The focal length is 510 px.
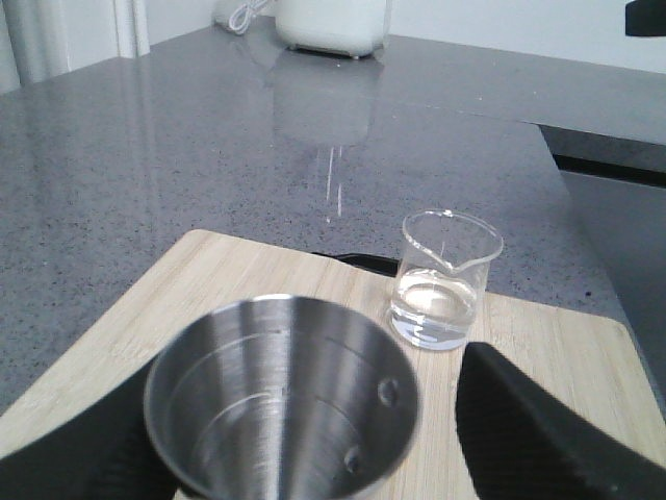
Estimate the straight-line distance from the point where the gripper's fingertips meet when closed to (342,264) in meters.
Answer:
0.213

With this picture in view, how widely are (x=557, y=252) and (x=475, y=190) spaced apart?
11.3cm

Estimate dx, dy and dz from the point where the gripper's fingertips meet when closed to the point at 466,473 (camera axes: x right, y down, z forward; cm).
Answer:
(5.4, 6.5, 9.1)

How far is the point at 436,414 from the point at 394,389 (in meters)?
0.154

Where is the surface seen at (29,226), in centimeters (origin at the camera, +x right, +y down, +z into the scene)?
(-21.2, -0.2, 36.1)

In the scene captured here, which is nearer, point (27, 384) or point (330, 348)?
point (330, 348)

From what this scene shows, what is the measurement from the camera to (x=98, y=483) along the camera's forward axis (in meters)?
0.064

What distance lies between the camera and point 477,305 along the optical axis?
0.915 feet

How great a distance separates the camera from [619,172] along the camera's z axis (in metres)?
0.737

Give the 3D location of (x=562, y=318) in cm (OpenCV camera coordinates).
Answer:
(13.5, 5.2, 30.4)

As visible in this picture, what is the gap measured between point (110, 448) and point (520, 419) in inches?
2.46

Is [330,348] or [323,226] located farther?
[323,226]

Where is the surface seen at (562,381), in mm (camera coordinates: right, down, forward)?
(114, 76, 257)

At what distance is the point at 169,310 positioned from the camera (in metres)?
0.271

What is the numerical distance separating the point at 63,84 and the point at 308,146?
331 millimetres

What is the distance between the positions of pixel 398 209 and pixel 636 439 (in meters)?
0.252

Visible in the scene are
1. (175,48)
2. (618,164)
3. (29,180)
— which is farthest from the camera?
(175,48)

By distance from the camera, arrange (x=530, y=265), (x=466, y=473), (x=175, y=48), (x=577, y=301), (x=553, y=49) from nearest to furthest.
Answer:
(x=466, y=473) → (x=577, y=301) → (x=530, y=265) → (x=175, y=48) → (x=553, y=49)

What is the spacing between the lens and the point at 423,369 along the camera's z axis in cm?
25.6

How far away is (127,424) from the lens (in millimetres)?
77

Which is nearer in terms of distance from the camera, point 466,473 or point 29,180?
point 466,473

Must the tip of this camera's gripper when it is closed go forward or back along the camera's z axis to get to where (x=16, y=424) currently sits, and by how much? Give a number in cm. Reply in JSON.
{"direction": "forward", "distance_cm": 8.7}

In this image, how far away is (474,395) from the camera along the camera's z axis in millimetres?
105

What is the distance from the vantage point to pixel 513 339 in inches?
11.13

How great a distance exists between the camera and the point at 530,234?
1.415 feet

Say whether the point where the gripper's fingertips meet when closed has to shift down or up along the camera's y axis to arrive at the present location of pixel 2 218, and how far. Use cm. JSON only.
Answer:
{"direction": "up", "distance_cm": 4.1}

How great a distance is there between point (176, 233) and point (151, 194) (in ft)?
0.219
